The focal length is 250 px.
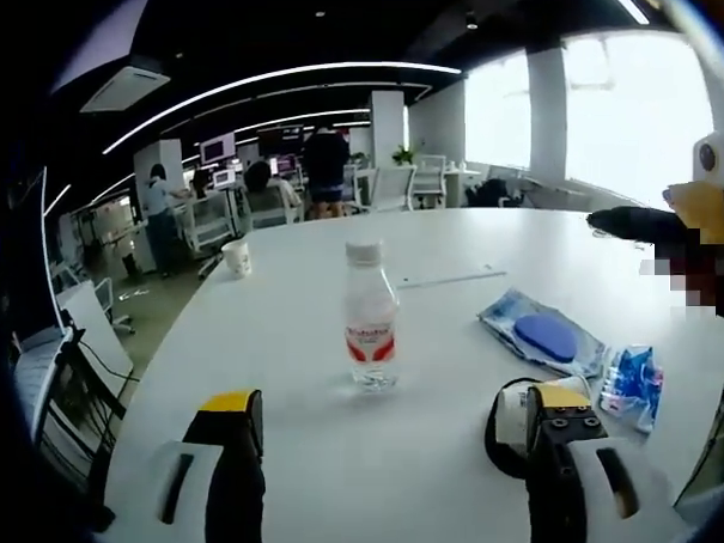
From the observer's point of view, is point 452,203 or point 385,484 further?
point 452,203

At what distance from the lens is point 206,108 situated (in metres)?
3.686

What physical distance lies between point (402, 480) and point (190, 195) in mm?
2864

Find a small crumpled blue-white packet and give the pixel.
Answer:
[632, 383]

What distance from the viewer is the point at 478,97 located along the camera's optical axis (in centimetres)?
315.8

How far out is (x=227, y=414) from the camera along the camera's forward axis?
78 mm

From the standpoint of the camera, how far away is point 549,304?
37.5 cm

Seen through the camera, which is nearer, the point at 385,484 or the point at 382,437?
the point at 385,484

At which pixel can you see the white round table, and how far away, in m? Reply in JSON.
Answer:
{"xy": [339, 468], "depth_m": 0.188}

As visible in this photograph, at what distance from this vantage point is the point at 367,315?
21.4cm

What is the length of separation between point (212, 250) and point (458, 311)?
9.510ft

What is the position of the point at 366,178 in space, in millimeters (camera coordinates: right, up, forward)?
(44, 1154, 3010)

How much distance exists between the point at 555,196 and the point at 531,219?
5.146ft

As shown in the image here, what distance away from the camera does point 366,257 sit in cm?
20.2

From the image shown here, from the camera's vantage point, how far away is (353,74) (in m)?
3.821

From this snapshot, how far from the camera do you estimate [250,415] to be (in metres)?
0.082

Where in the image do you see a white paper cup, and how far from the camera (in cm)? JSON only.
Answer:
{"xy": [236, 256], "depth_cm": 56.3}

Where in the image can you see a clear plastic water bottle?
(370, 315)

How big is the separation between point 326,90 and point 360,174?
10.122 feet

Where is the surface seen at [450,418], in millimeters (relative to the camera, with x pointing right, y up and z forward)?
(92, -157, 226)

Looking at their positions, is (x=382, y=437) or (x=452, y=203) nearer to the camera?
(x=382, y=437)
